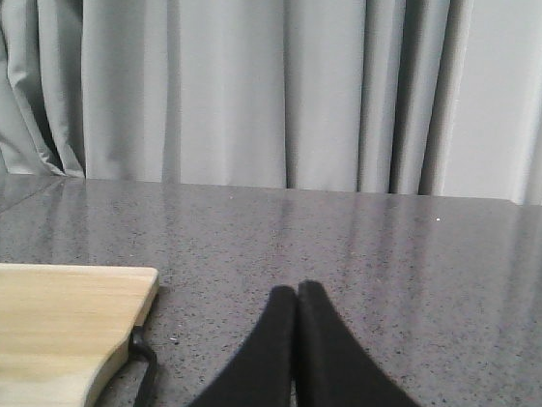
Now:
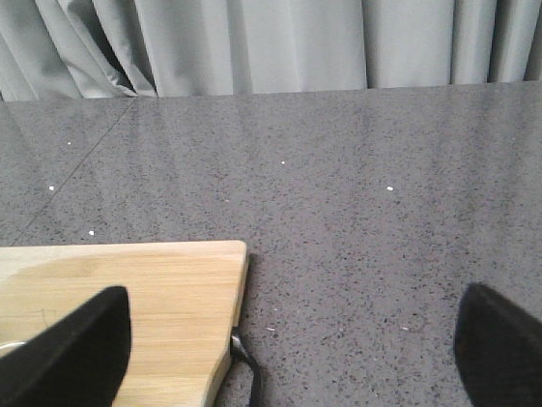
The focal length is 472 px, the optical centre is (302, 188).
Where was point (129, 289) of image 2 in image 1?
[31, 294]
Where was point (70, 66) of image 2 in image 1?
[2, 141]
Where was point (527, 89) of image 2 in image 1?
[422, 200]
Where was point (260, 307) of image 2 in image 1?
[164, 323]
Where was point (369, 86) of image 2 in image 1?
[288, 187]
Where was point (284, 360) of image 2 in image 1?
[183, 360]
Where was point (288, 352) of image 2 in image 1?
[187, 355]
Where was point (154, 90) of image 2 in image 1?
[83, 171]
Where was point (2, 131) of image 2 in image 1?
out of view
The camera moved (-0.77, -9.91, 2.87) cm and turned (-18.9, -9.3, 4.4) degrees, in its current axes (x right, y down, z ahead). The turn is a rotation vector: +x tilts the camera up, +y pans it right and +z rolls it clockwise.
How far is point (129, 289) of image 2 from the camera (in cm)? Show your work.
Match in image 1: (31, 294)
Lens distortion: small
Without the rotation = (31, 294) rotated by (18.9, 9.3, -4.4) degrees = (132, 150)
Shift in y = 150 - 289 = -139 px
Pixels from centre = 150 - 188 = -38 px
Depth = (focal length · move down - pixels from centre · move ahead) / shift = (472 · (-9.91) - (-38) · 2.87) / (-139) = (-4677.52 - (-109.06)) / (-139) = -4568.46 / (-139) = 32.9 cm
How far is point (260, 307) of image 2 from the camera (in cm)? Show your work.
Match in image 1: (164, 323)
Lens distortion: small
Without the rotation = (164, 323) rotated by (18.9, 9.3, -4.4) degrees = (252, 169)
Shift in y = 169 - 307 = -138 px
Pixels from centre = 169 - 188 = -19 px
Depth = (focal length · move down - pixels from centre · move ahead) / shift = (472 · (-9.91) - (-19) · 2.87) / (-138) = (-4677.52 - (-54.53)) / (-138) = -4622.99 / (-138) = 33.5 cm
